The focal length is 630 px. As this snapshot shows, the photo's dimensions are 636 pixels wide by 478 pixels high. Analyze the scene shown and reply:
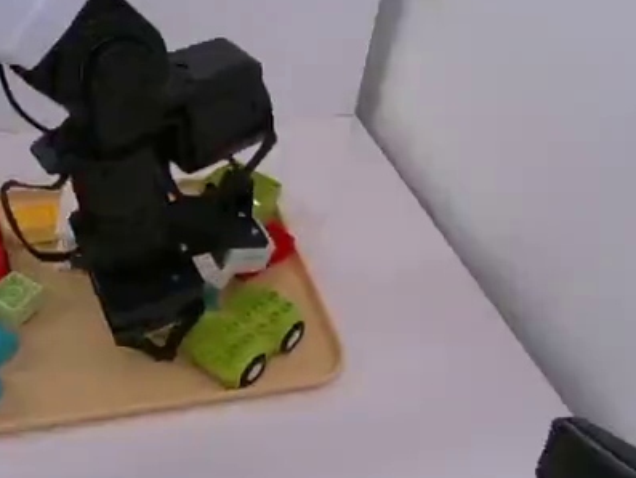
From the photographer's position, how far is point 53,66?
27.5 cm

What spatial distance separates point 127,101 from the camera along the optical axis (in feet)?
1.001

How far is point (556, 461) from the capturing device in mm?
96

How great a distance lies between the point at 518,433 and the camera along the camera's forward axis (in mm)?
502

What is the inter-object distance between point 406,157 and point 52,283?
1.462 feet

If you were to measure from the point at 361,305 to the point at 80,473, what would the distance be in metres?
0.277

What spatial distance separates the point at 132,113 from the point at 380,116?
1.838 ft

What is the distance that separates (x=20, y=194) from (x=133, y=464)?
0.314 meters

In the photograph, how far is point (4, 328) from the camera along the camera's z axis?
47.2 centimetres

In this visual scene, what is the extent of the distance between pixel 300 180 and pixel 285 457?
34.5 cm

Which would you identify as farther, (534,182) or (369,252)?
(369,252)

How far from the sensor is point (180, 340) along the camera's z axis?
46.7cm

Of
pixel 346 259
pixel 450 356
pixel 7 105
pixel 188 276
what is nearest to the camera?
pixel 188 276

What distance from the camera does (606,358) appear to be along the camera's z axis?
1.721ft

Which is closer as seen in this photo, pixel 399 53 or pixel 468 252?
pixel 468 252

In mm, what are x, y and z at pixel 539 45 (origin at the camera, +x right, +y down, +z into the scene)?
(190, -168, 565)

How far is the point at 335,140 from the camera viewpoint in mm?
789

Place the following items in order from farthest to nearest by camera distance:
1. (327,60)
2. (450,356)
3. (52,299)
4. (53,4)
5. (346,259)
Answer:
(327,60), (346,259), (450,356), (52,299), (53,4)

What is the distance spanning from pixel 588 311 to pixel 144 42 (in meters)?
0.416

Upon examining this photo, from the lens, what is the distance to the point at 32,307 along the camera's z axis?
18.86 inches

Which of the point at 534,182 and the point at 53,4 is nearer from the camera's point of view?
the point at 53,4

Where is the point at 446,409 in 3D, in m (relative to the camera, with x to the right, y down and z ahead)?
(0.098, 0.132, 0.505)

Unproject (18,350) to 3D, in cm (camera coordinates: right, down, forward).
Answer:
(-23.0, 8.6, 46.2)
